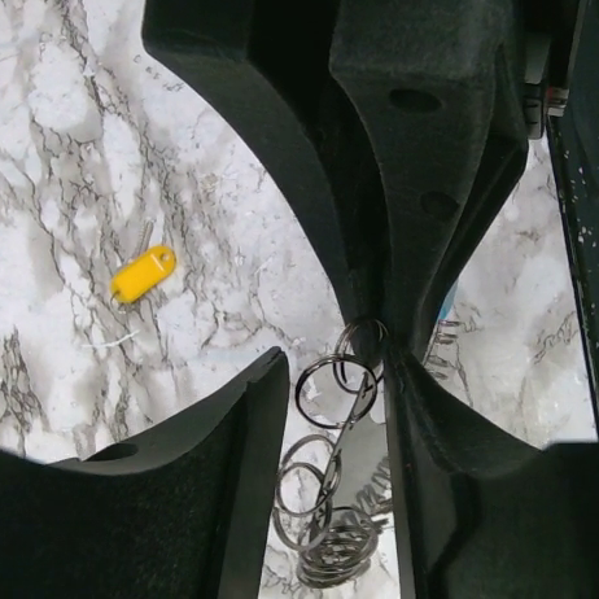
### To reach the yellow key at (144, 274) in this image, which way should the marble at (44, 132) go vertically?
Down.

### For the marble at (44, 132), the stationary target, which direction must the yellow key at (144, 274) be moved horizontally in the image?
Left.

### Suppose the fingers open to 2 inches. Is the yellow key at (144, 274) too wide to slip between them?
No.

